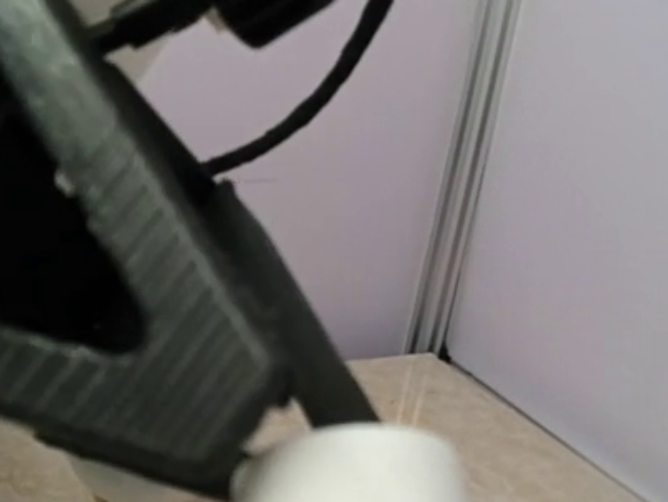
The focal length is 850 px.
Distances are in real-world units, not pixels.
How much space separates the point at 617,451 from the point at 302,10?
70.2cm

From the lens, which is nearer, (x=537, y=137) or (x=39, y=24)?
(x=39, y=24)

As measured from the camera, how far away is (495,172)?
0.91 meters

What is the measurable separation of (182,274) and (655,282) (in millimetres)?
715

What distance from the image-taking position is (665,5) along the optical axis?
28.31 inches

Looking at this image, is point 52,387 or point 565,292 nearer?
point 52,387

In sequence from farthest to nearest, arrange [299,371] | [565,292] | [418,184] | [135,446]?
[418,184]
[565,292]
[299,371]
[135,446]

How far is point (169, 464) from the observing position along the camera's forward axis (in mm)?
85

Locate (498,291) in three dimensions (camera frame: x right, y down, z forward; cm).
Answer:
(17.8, 4.3, 90.5)

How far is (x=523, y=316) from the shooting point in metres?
0.87

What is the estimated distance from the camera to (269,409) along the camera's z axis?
0.282ft

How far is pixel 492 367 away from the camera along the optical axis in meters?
0.92

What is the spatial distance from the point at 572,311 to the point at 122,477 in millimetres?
483

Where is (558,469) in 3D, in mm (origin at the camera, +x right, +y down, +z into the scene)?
(201, 194, 730)

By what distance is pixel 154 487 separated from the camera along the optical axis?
519mm

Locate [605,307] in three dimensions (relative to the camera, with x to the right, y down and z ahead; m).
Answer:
(0.257, 0.053, 0.783)

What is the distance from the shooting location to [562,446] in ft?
2.54

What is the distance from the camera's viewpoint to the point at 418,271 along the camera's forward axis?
0.96 meters

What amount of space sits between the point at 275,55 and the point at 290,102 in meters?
0.05

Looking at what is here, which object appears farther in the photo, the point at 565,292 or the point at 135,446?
the point at 565,292

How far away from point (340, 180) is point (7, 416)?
77.4 cm

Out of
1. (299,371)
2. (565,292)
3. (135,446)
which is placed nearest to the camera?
(135,446)

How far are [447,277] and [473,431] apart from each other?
231mm
